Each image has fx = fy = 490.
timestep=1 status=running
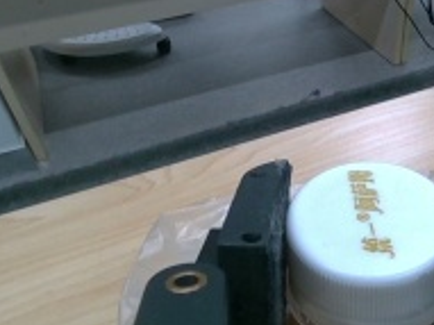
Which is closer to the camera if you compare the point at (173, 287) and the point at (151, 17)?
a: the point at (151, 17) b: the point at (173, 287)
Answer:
b: the point at (173, 287)
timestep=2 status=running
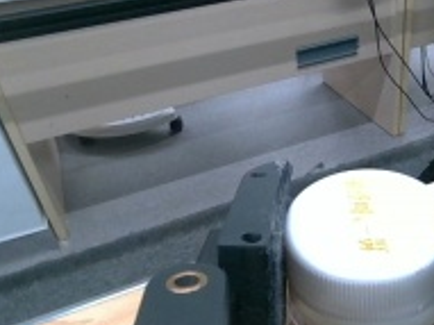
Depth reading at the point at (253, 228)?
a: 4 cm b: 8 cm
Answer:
b: 8 cm
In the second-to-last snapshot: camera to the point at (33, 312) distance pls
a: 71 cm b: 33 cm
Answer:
b: 33 cm
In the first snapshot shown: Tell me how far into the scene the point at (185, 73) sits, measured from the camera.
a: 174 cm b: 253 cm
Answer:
a: 174 cm
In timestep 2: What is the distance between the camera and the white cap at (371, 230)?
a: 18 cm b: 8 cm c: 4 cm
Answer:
b: 8 cm
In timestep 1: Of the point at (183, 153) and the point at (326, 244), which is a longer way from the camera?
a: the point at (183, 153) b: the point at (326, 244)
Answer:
a: the point at (183, 153)
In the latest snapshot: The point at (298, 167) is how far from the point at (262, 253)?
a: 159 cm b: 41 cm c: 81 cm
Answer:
a: 159 cm
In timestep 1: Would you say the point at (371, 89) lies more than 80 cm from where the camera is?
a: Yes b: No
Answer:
a: Yes
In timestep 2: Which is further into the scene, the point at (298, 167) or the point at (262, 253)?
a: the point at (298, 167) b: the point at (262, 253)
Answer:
a: the point at (298, 167)
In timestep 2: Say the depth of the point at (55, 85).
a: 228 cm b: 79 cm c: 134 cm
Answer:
c: 134 cm
